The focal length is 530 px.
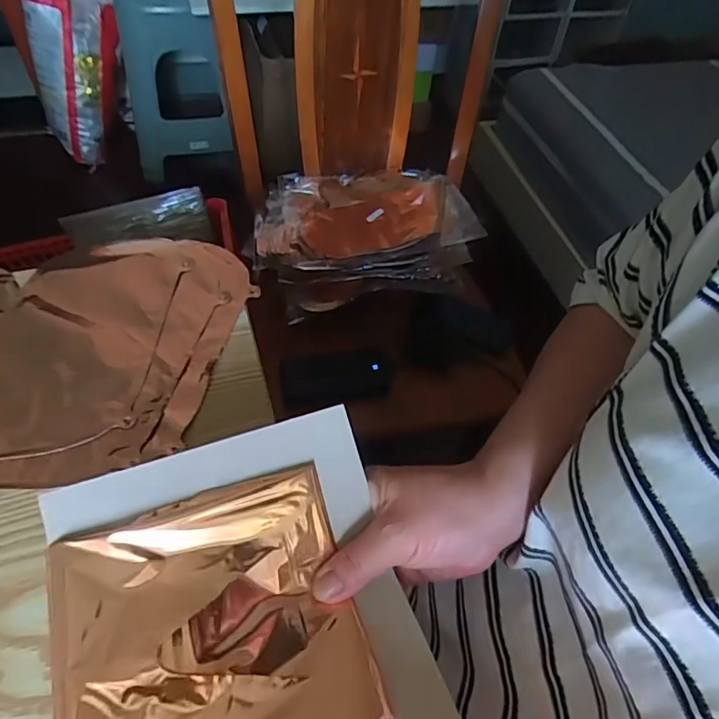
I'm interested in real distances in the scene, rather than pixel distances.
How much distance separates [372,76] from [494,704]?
894 mm

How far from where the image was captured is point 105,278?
0.46m

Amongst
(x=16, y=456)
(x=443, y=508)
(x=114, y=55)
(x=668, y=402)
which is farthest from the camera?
(x=114, y=55)

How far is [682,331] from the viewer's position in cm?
23.0

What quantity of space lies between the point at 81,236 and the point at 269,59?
119.5 cm

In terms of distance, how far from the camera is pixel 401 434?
2.572ft

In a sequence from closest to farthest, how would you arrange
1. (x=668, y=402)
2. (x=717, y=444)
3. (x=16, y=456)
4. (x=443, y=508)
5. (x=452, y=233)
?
(x=717, y=444), (x=668, y=402), (x=443, y=508), (x=16, y=456), (x=452, y=233)

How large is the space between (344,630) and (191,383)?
0.20 meters

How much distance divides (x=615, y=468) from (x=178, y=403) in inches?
11.05

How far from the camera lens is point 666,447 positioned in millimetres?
209

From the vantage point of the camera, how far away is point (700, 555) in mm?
190

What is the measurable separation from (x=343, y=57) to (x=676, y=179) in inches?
54.50

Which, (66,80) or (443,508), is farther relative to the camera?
(66,80)

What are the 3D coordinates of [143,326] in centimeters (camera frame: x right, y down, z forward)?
(-17.1, -2.5, 41.8)

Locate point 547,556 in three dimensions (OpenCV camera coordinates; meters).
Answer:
(0.104, 0.109, 0.290)

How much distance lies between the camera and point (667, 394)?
0.22 metres

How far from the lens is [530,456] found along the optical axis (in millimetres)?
304

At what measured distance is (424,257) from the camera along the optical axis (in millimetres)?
818

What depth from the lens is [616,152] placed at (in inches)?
71.15

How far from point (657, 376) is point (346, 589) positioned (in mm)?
185

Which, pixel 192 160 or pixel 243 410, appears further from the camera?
pixel 192 160

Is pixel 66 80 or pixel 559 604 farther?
pixel 66 80

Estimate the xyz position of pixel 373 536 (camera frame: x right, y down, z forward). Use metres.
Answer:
(0.007, 0.093, 0.276)
